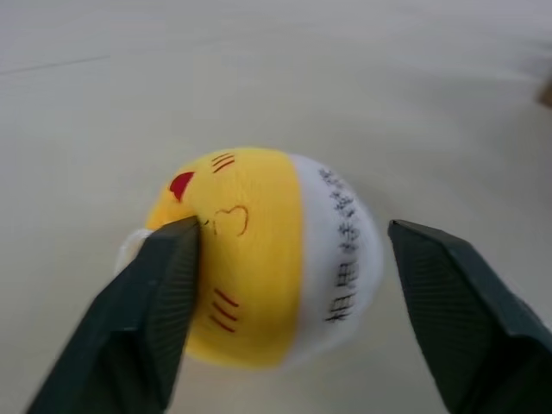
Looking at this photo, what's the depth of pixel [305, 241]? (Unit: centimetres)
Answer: In this image, the depth of pixel [305, 241] is roughly 9.0 centimetres.
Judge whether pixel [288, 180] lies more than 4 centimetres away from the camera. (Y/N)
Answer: Y.
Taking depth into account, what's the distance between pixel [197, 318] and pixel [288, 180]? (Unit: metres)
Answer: The distance of pixel [197, 318] from pixel [288, 180] is about 0.046 metres.
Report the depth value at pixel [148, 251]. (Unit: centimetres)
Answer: Pixel [148, 251] sits 7.3 centimetres from the camera.
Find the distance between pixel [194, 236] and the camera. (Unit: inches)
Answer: The distance between the lens and pixel [194, 236] is 3.5 inches.
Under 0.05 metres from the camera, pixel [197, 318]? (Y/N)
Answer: N.
